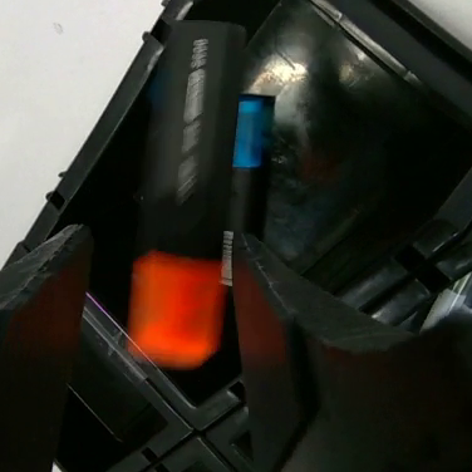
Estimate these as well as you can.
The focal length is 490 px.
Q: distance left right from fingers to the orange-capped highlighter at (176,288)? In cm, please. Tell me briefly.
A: Maybe 0.6 cm right.
